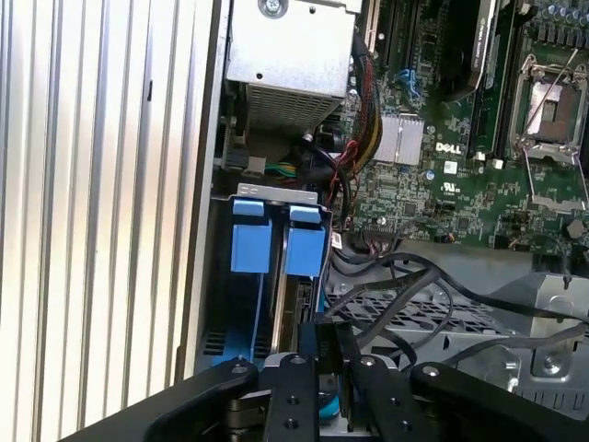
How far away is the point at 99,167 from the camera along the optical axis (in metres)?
0.326

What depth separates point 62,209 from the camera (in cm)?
32.5

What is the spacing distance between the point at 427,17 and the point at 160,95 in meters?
0.256

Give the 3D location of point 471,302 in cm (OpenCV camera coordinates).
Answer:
(17.9, 7.7, 36.4)

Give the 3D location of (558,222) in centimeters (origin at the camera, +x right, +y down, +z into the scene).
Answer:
(27.6, -0.4, 37.6)

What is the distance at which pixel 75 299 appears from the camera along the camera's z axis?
334mm

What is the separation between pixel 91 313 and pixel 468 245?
0.372 meters

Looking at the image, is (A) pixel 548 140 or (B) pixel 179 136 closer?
(B) pixel 179 136

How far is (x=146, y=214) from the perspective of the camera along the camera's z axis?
1.103ft

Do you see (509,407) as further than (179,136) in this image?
No

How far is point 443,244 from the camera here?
37.3cm

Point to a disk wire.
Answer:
(329,340)

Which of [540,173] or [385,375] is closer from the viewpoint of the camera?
[385,375]

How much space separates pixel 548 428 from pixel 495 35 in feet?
1.168

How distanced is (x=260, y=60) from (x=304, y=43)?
0.024 metres

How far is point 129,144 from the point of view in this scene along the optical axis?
1.078 ft

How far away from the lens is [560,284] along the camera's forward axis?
29.1cm

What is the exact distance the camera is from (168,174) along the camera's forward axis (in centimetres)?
33.6
